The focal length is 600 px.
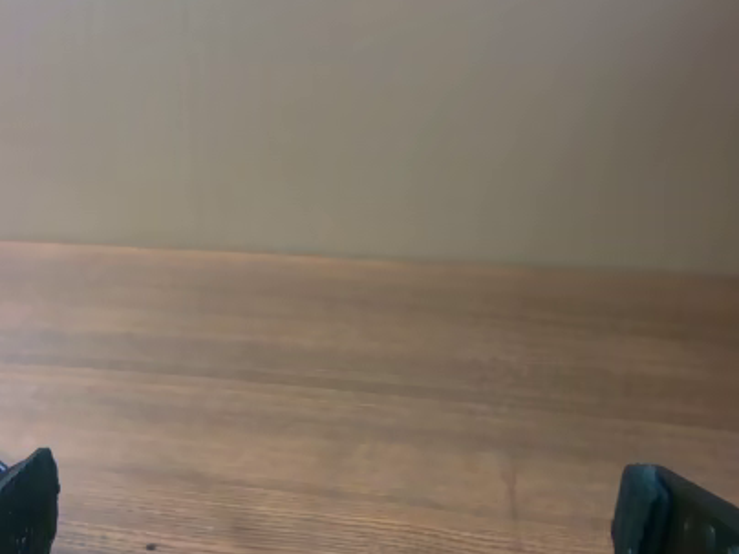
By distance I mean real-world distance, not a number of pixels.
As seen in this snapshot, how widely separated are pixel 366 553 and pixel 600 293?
1.215 feet

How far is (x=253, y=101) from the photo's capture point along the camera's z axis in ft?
1.891

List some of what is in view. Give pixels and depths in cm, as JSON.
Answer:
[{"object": "beige wall", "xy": [405, 74], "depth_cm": 55.6}]

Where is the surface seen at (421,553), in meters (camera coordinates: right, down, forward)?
(0.027, 0.142, 0.305)

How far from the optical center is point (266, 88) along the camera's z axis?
22.46 inches

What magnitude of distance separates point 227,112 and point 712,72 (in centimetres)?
44.9

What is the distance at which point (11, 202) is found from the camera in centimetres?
64.1

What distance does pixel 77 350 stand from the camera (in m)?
0.463

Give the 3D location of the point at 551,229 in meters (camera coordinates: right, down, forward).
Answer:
(0.185, -0.048, 0.613)

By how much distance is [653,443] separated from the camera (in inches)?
15.17

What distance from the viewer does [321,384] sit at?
43.0cm

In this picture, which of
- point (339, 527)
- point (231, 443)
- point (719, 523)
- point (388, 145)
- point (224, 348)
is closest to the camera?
point (719, 523)

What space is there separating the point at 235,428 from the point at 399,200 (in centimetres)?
31.1

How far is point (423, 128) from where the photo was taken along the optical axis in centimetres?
57.8

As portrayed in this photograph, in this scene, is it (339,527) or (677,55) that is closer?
(339,527)

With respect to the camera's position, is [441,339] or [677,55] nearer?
[441,339]

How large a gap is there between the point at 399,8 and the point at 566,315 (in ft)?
1.026

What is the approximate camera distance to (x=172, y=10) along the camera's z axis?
0.544m
